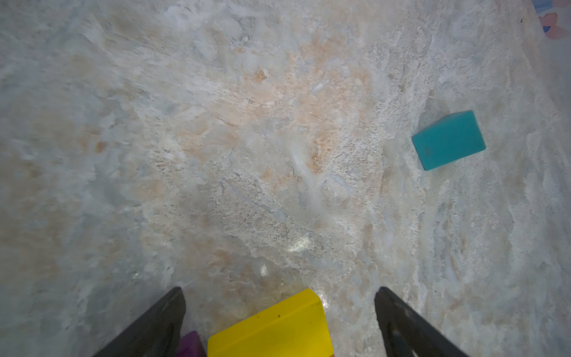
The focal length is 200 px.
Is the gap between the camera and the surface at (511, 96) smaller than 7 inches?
Nope
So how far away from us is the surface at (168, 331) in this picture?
Somewhere near 3.2 inches.
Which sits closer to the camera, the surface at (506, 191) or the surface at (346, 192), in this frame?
The nearer one is the surface at (346, 192).
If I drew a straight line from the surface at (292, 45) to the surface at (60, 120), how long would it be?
They're about 5.3 inches apart.
